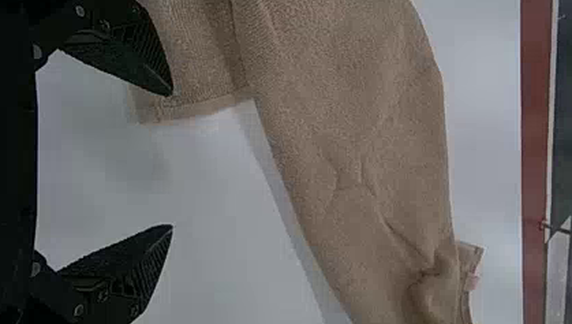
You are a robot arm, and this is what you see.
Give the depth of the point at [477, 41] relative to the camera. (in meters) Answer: 0.370
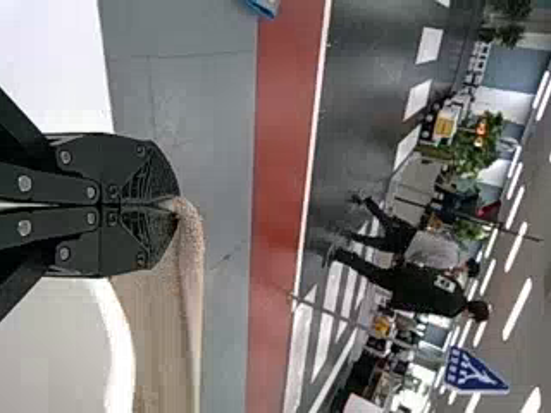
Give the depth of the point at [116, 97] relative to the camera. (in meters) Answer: 1.446
